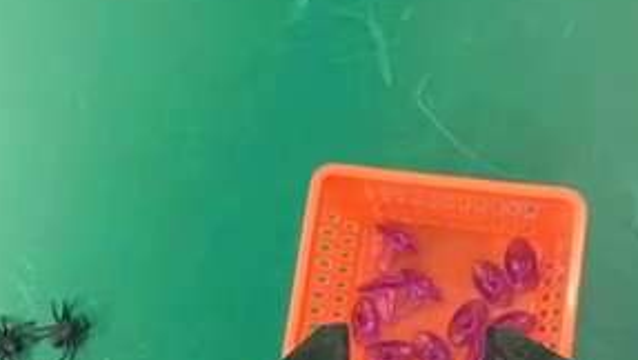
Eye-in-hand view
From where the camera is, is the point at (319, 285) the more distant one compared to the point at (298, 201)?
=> no
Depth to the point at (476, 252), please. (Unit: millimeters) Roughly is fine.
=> 335 mm
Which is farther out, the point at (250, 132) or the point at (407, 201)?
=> the point at (250, 132)
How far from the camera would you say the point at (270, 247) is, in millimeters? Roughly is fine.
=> 366 mm
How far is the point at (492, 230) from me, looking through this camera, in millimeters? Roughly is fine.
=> 328 mm
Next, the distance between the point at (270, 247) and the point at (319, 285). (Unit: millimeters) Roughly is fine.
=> 62 mm
